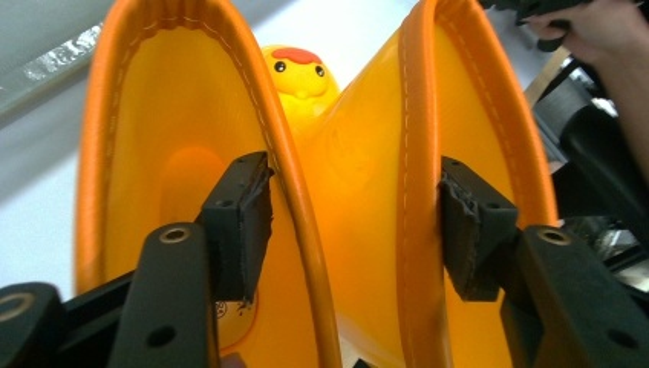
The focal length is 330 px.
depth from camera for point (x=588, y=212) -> 48.0 cm
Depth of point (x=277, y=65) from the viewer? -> 23.6 cm
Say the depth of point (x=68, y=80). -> 22.8 cm
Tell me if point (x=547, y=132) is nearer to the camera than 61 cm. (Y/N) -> N
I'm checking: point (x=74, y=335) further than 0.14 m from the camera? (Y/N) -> N
